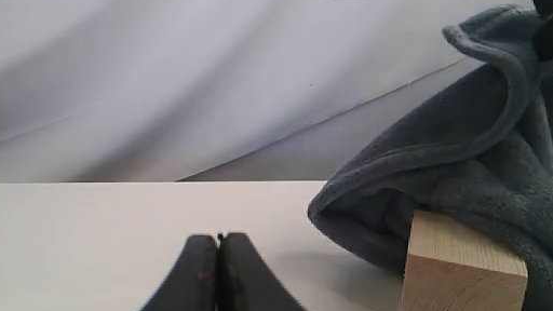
Going 0.18 m along the direction the fingers point: short of the cube seen at x=462, y=285 still?
Answer:
Nope
What direction, left or right, puts the gripper in line with the cube seen at x=462, y=285?
Answer:
I'm going with right.
